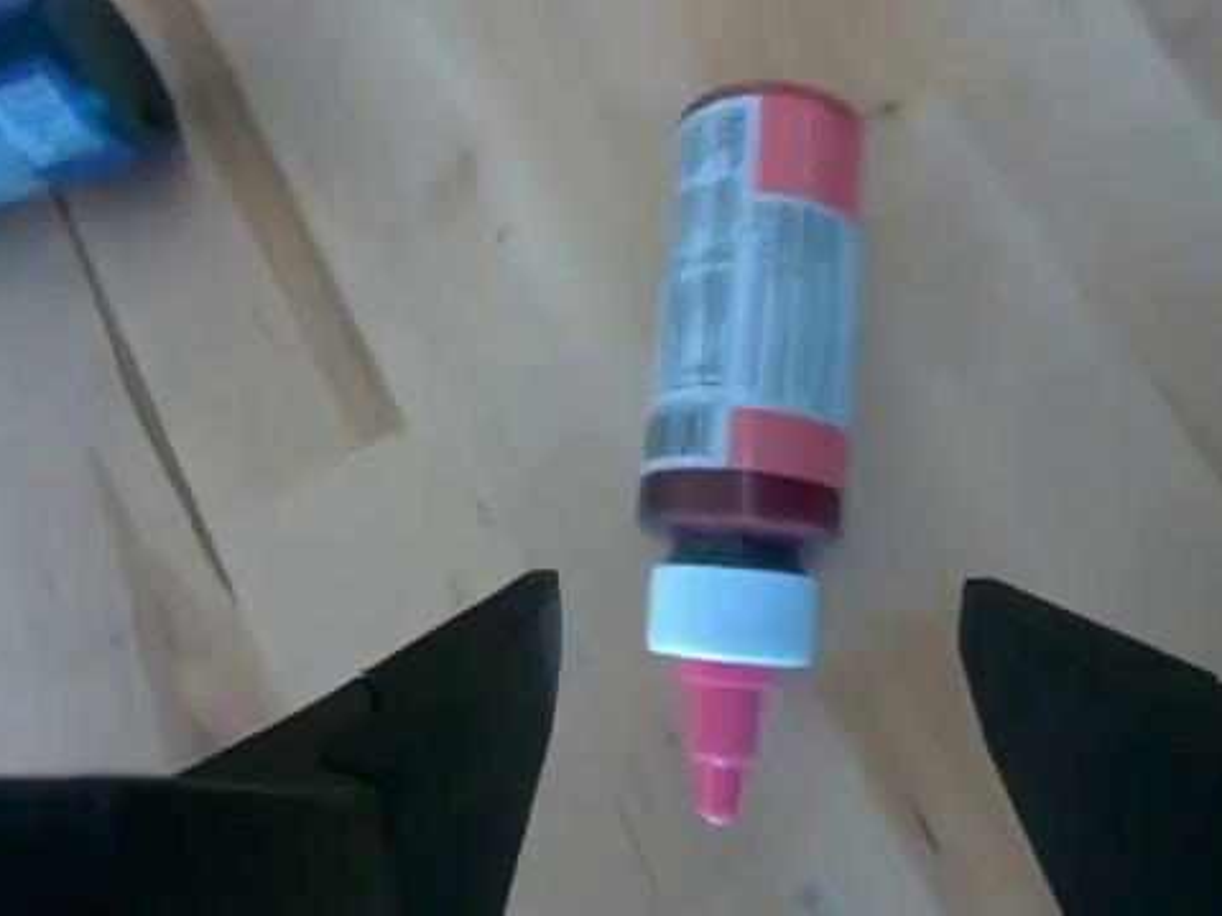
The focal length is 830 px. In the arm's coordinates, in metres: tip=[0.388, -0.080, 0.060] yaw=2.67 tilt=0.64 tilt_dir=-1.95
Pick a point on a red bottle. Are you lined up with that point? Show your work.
Red bottle: pixel (753, 279)
Spot straight below the gripper: (763, 620)
Gap right in the picture ≈ -0.001 m
Gap up in the picture ≈ 0.052 m
Picture right, in the arm's axes = (cos(yaw), sin(yaw)) = (cos(2.67), sin(2.67)) = (-0.891, 0.454)
Picture up, in the arm's axes = (-sin(yaw), cos(yaw)) = (-0.454, -0.891)
Move = gap right × picture right + gap up × picture up = -0.001 × (-0.891, 0.454) + 0.052 × (-0.454, -0.891) = (-0.023, -0.047) m
New position = tip + move = (0.388, -0.080) + (-0.023, -0.047) = (0.365, -0.127) m
Distance to move = √((-0.023)² + (-0.047)²) = 0.052 m
Lined up (within 0.02 m)? 0.052 ≥ 0.02, so no
